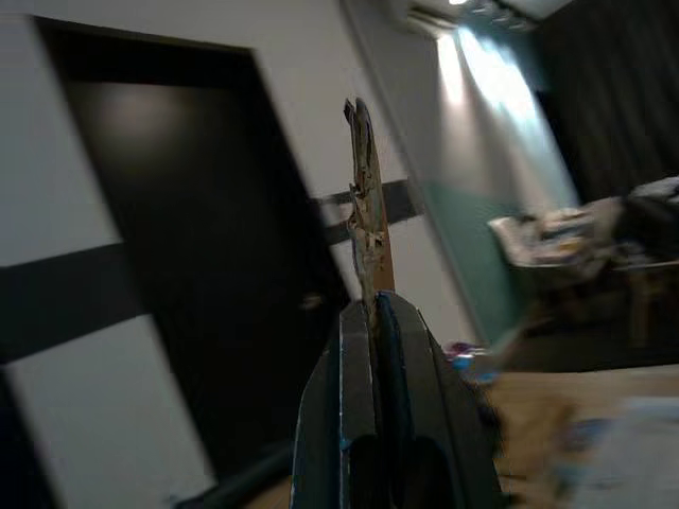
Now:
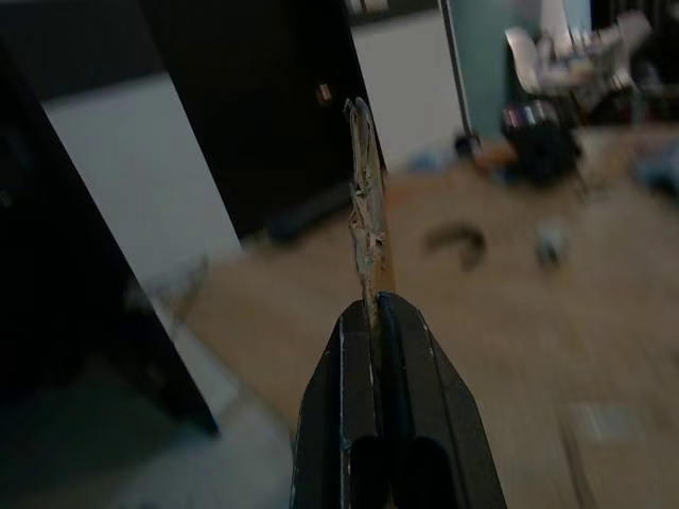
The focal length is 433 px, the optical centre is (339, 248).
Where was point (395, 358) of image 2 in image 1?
on the gripper
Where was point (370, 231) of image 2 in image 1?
moved
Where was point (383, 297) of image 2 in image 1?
on the gripper
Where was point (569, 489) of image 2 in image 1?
out of view
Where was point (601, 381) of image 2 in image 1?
out of view
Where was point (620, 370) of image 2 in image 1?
out of view
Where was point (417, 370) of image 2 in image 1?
on the gripper
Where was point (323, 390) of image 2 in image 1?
on the gripper
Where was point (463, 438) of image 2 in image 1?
on the gripper
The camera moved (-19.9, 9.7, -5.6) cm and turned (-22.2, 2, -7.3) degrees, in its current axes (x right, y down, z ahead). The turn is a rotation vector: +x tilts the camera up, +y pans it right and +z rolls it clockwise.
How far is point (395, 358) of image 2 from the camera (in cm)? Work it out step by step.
Same point in image 1: it moves with the camera, so can't triangulate
Estimated depth ≈ 8.0 cm
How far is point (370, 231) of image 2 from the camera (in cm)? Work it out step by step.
Same point in image 1: it moved, so can't triangulate
Estimated depth ≈ 11.0 cm
